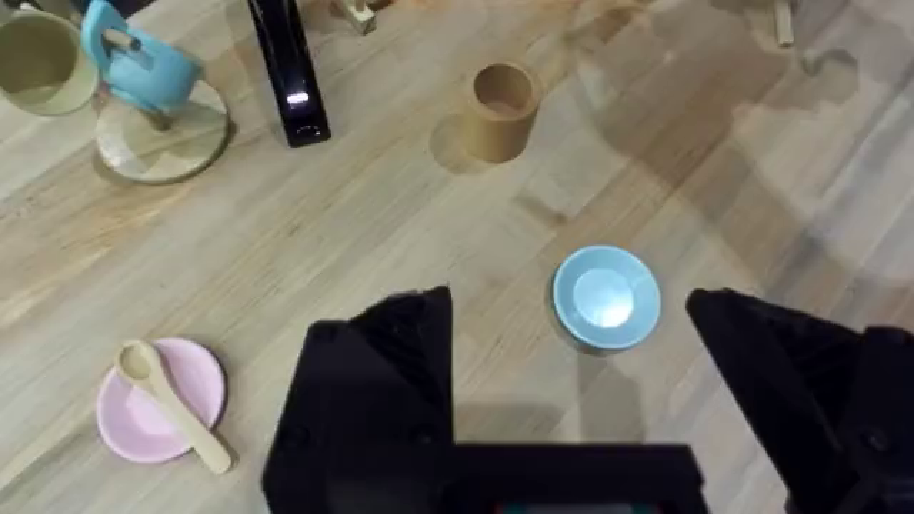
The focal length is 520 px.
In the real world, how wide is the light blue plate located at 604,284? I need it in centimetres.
8.0 centimetres
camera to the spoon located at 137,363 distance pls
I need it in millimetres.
341 millimetres
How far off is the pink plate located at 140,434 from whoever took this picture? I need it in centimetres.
33.4 centimetres
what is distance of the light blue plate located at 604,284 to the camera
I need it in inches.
15.4 inches
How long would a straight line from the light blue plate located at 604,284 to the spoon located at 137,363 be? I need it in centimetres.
32.8 centimetres
